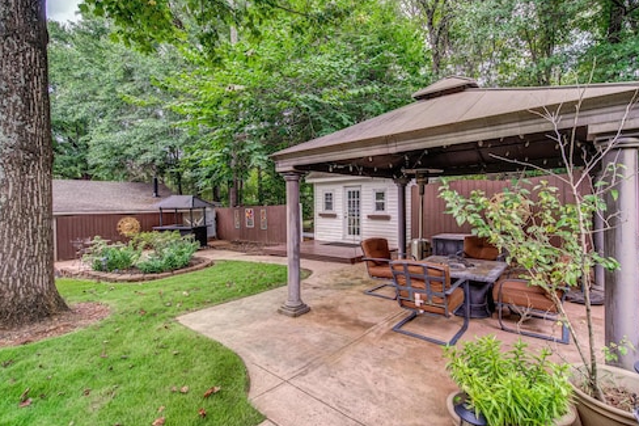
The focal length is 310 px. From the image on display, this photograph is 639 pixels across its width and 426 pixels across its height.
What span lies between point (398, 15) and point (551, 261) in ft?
38.2

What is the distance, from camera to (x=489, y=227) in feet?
7.27

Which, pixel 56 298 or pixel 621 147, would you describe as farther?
pixel 56 298

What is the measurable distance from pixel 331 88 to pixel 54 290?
26.1ft

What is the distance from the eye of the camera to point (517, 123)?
2546mm

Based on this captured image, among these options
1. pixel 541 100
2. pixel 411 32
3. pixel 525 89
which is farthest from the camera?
pixel 411 32

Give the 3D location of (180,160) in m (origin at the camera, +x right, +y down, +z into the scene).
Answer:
(-7.66, -2.90, 17.25)

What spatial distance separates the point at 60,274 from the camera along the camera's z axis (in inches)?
329

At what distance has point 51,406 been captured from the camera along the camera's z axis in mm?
2655

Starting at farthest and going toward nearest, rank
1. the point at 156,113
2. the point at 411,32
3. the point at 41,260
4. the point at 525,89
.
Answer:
the point at 156,113
the point at 411,32
the point at 41,260
the point at 525,89

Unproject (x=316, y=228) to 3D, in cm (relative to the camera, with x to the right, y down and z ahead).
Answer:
(-9, 63, 1210)

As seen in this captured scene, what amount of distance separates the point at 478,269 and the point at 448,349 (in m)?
2.78

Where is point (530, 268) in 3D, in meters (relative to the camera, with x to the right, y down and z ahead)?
(1.48, 0.38, 2.07)

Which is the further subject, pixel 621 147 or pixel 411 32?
pixel 411 32

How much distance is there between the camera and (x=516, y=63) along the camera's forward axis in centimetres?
1141

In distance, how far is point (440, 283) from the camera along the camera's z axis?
343 centimetres

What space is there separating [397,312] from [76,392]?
12.3 feet

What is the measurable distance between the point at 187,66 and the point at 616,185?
1612 centimetres

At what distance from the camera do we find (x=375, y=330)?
12.7ft

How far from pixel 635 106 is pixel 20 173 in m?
6.57

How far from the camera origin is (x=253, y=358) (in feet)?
10.9

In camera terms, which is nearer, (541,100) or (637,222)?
(637,222)

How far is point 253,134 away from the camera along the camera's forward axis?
37.2ft
